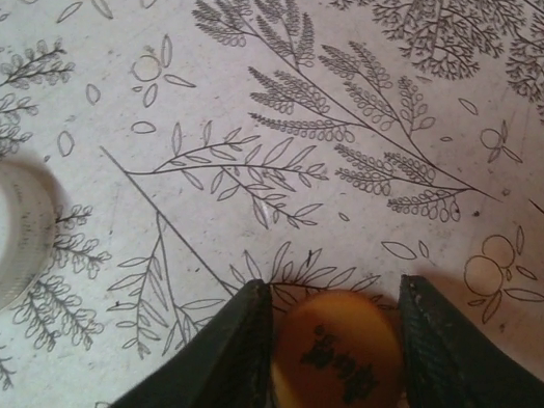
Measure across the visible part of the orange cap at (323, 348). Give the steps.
True span ≈ 2.8 cm
Opposite edges: (273, 348), (402, 348)
Apparent span = 402 - 273 = 129 px
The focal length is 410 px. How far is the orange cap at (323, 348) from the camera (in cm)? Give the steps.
Depth = focal length × true span / apparent span = 410 × 2.8 / 129 = 8.9 cm
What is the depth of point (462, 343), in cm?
6.2
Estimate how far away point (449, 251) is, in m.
0.10
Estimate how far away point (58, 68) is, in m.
0.11
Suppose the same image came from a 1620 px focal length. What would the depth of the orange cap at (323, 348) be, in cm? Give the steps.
Depth = focal length × true span / apparent span = 1620 × 2.8 / 129 = 35.2 cm
